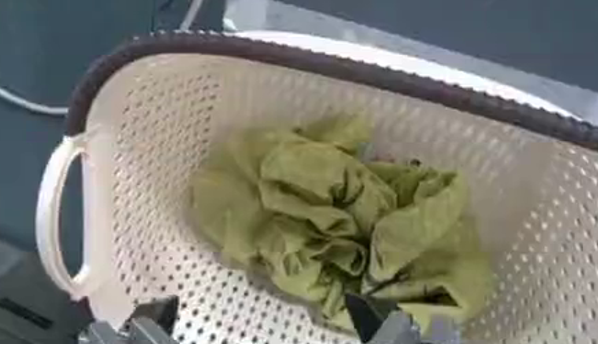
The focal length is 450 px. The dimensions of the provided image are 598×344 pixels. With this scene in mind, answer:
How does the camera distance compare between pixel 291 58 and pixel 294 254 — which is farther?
pixel 294 254

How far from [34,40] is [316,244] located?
360 millimetres

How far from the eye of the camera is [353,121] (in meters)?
0.385

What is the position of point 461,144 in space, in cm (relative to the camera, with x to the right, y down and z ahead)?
(12.9, -2.1, 38.5)

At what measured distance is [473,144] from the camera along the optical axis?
0.381m

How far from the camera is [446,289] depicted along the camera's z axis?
1.265 feet

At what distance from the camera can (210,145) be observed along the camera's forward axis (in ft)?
1.324

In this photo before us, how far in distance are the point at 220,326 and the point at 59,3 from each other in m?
0.356

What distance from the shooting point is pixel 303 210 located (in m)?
0.382

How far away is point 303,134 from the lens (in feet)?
1.306

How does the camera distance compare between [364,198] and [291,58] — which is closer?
[291,58]

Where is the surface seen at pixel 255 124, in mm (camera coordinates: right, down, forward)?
(-39, -42, 400)

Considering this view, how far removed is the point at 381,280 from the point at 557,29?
23.7cm

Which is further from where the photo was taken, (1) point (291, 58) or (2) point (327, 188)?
(2) point (327, 188)

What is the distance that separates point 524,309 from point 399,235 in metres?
0.124

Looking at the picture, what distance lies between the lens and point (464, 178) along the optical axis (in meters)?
0.393

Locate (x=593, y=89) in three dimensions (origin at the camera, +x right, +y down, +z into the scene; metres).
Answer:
(0.230, -0.064, 0.391)

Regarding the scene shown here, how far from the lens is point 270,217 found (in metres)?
0.410

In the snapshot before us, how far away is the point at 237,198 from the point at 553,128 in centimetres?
26.0

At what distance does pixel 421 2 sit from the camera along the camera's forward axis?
0.387m

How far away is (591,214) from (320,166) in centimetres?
19.1
